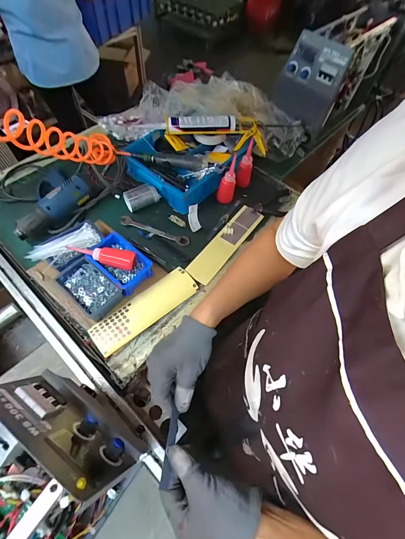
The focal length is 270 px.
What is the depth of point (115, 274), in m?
0.644
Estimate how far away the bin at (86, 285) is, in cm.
63.4
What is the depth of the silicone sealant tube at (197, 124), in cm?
84.3
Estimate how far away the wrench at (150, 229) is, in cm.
75.7
